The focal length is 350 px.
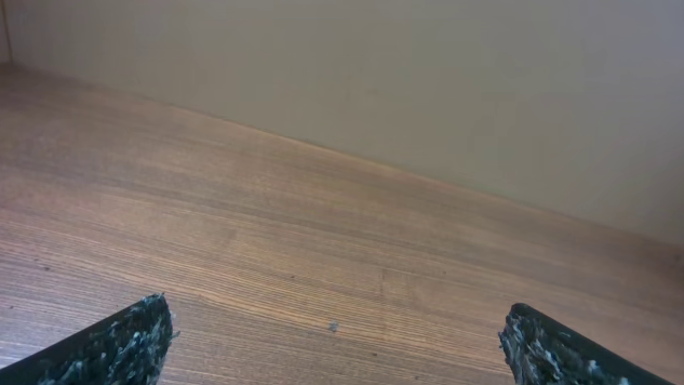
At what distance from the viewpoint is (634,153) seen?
1.990ft

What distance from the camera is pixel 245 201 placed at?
16.72 inches

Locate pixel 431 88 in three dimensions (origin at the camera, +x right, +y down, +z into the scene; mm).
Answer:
(147, -171, 572)

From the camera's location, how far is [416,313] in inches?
13.63

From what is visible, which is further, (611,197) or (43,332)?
(611,197)

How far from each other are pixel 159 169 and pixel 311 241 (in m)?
0.212

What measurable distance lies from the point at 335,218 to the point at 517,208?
1.248 feet

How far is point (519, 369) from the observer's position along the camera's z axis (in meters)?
0.089

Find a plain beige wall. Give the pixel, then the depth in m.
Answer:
(429, 84), 0.570 m

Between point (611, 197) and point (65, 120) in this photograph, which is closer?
point (65, 120)

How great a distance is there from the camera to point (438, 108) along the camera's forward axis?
589 millimetres

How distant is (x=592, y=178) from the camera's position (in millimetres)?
636

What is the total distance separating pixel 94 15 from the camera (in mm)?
542

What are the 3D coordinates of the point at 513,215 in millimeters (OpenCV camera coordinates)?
(299, 40, 606)

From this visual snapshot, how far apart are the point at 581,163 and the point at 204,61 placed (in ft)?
2.218

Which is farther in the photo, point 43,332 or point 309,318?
point 309,318

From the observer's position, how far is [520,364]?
89mm

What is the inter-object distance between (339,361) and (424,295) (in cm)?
13.1
